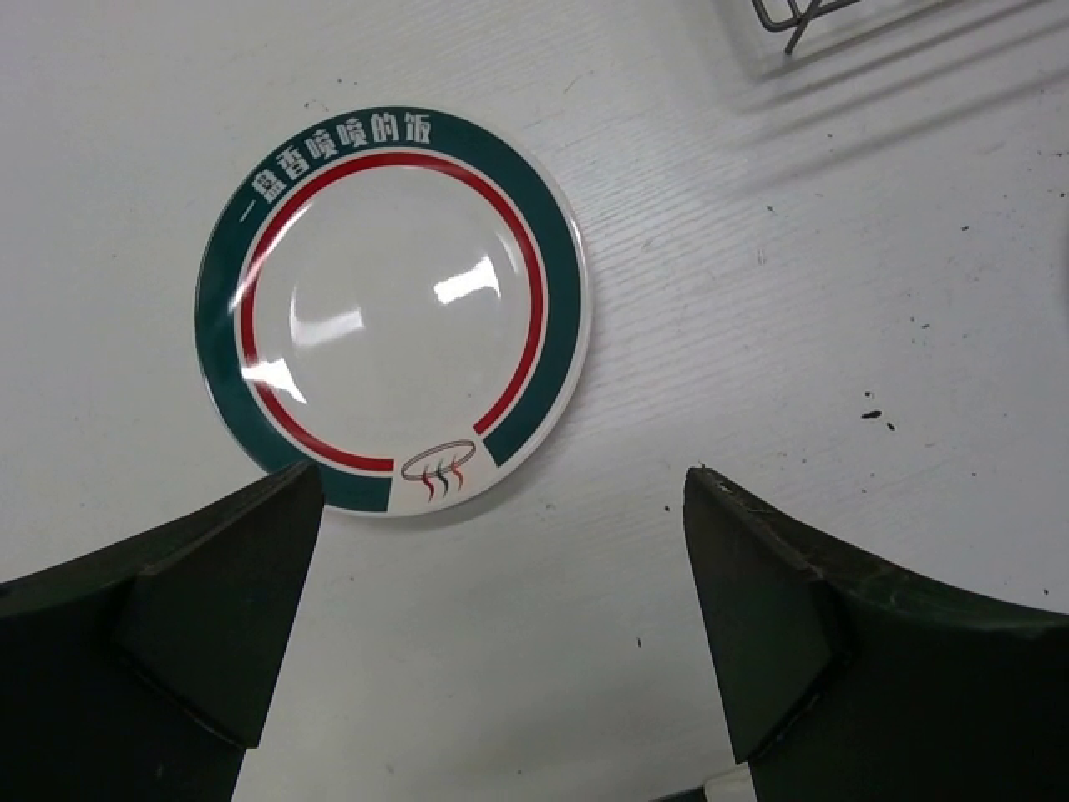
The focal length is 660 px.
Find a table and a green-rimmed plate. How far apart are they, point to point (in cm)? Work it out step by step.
Table: at (835, 301), depth ≈ 27.8 cm
Green-rimmed plate: at (393, 309), depth ≈ 29.8 cm
Difference in the image plane ≈ 19.2 cm
Depth difference = 29.8 - 27.8 = 2.0 cm
Distance = √(difference in the image plane² + depth difference²) = √(19.2² + 2.0²) = 19.3 cm
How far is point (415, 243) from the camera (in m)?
0.298
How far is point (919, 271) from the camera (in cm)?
27.3
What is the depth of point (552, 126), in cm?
29.9
